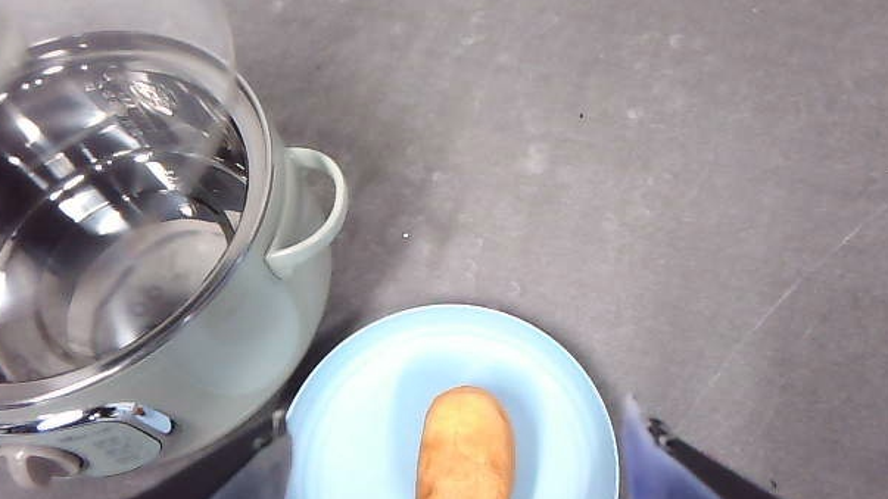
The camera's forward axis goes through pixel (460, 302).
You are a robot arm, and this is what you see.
From the gripper's fingertips, what is the position of the potato, in centimeters? Axes: x right, y down, z forward. -> (0.4, 5.0, 21.8)
